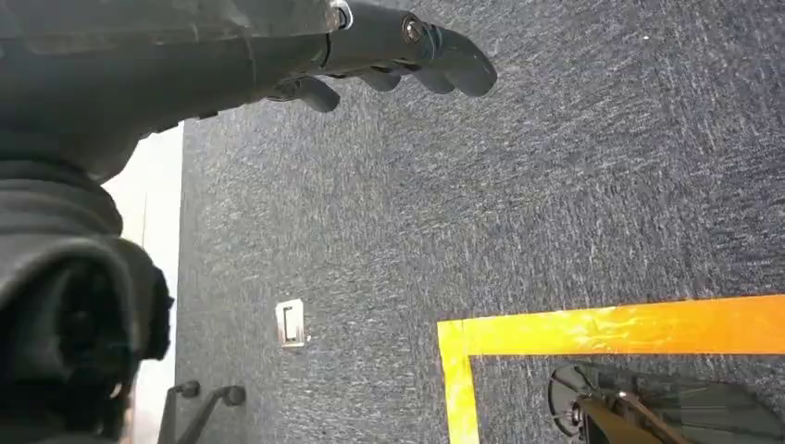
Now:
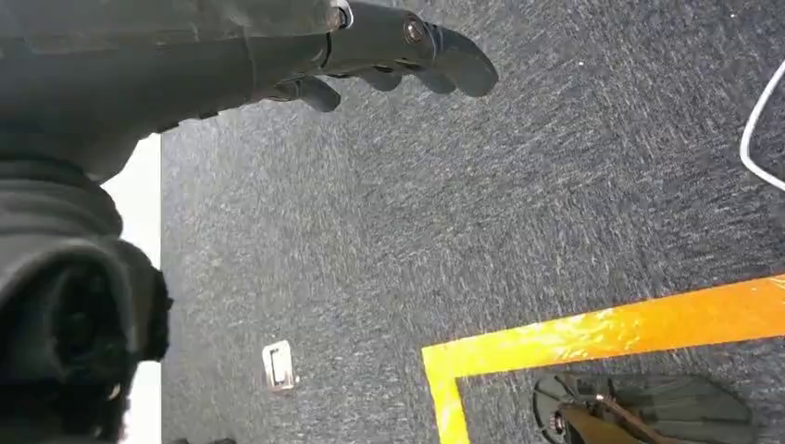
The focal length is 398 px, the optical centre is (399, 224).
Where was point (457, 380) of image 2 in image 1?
[471, 358]
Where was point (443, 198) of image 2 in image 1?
[475, 172]
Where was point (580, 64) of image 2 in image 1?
[645, 38]
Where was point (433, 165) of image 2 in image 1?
[467, 136]
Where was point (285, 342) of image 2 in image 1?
[299, 301]
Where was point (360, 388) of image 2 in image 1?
[371, 354]
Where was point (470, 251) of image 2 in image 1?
[498, 229]
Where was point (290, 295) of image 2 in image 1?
[307, 255]
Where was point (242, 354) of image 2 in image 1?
[255, 308]
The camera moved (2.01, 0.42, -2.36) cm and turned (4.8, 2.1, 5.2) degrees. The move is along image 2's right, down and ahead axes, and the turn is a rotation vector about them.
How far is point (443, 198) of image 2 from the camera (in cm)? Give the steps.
Same point in image 1: (475, 172)
Lens distortion: small
Corrected for the turn = (475, 172) rotated by (-4.8, -2.1, -5.2) degrees = (456, 200)
Shift in x = 456 - 443 = 13 px
Pixels from centre = 456 - 399 = 57 px
Depth = (focal length * move right - pixels from centre * move ahead) / shift = (398 * 2.01 - 57 * (-2.36)) / 13 = (799.98 - (-134.52)) / 13 = 934.5 / 13 = 71.9 cm
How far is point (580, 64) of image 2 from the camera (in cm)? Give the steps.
Same point in image 1: (645, 38)
Lens distortion: small
Corrected for the turn = (645, 38) rotated by (-4.8, -2.1, -5.2) degrees = (602, 61)
Shift in x = 602 - 580 = 22 px
Pixels from centre = 602 - 399 = 203 px
Depth = (focal length * move right - pixels from centre * move ahead) / shift = (398 * 2.01 - 203 * (-2.36)) / 22 = (799.98 - (-479.08)) / 22 = 1279.06 / 22 = 58.1 cm
